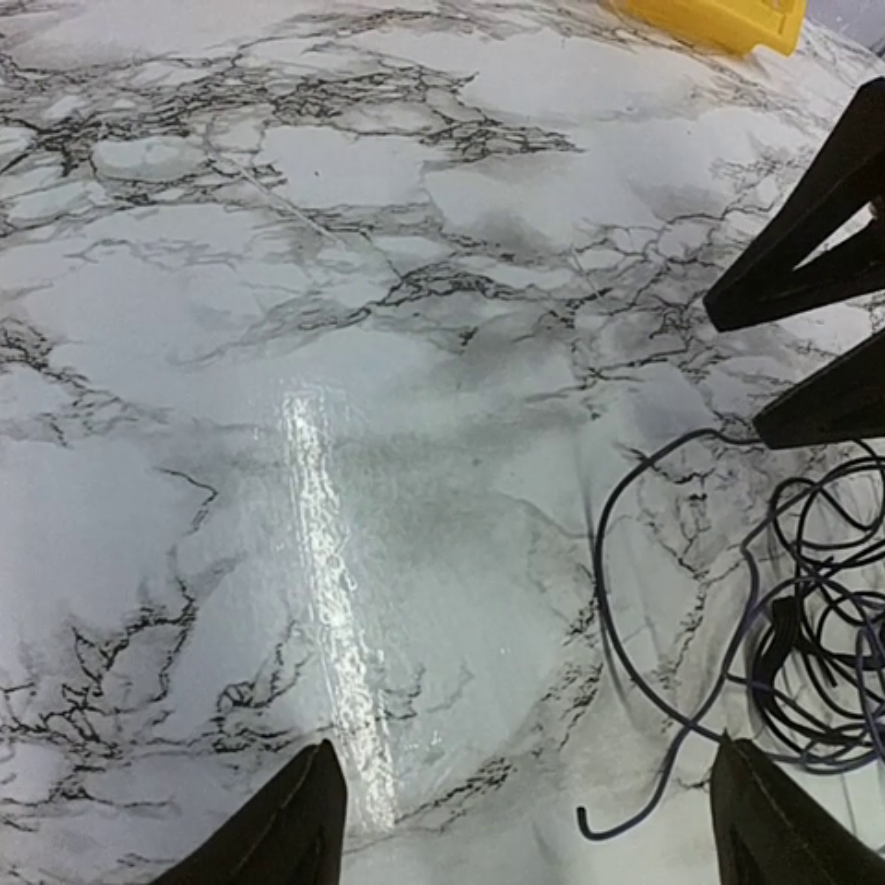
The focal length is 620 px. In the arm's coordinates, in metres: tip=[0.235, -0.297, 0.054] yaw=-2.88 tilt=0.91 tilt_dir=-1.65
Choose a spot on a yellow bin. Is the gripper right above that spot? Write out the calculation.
Yellow bin: at (738, 26)
Going straight down, the gripper lands at: (452, 758)
Error right in the image ≈ 0.156 m
Error up in the image ≈ 0.375 m
Image right, in the arm's axes = (cos(yaw), sin(yaw)) = (cos(-2.88), sin(-2.88)) = (-0.966, -0.259)
Image up, in the arm's axes = (-sin(yaw), cos(yaw)) = (0.259, -0.966)
Move = error right · image right + error up · image up = 0.156 · (-0.966, -0.259) + 0.375 · (0.259, -0.966) = (-0.054, -0.403) m
Goal = tip + move = (0.235, -0.297) + (-0.054, -0.403) = (0.181, -0.700) m
Distance to move = √((-0.054)² + (-0.403)²) = 0.407 m
Lined up (within 0.02 m)? 0.407 ≥ 0.02, so no
